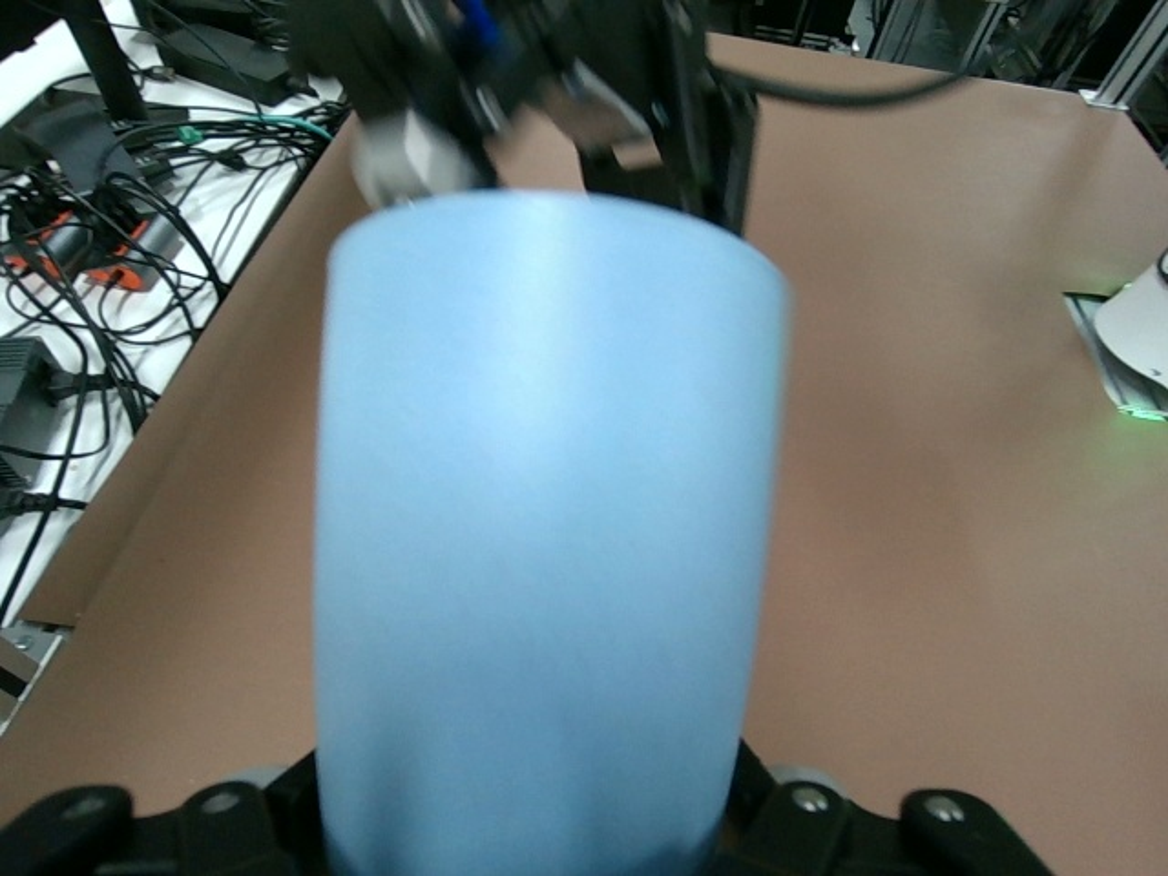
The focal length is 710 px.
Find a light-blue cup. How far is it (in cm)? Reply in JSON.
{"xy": [550, 400], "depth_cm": 7.9}
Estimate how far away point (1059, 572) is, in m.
0.595
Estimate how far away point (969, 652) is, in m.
0.541
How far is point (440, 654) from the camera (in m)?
0.081
